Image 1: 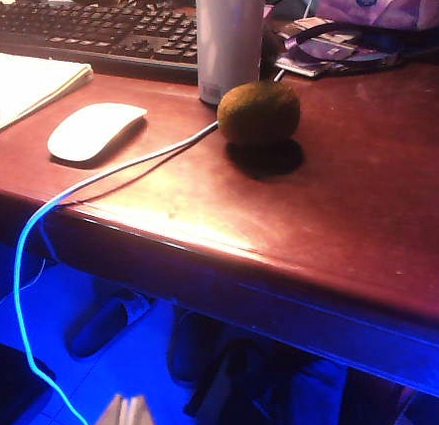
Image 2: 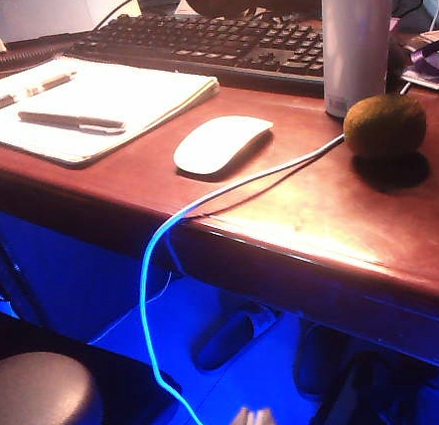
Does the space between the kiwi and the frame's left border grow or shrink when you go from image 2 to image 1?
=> shrink
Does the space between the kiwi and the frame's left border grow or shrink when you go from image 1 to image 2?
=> grow
